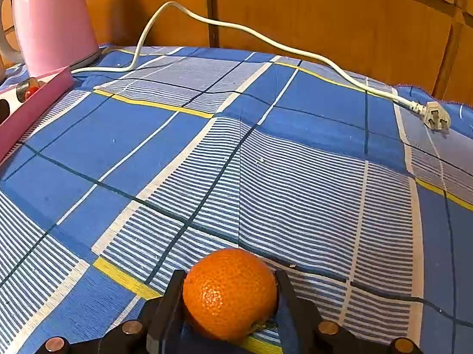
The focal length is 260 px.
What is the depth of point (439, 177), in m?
0.17
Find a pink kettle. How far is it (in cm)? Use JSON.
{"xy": [52, 24], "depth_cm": 27.1}
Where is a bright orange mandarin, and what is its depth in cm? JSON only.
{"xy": [229, 290], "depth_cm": 9.0}
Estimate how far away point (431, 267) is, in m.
0.12
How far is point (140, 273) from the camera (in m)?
0.12
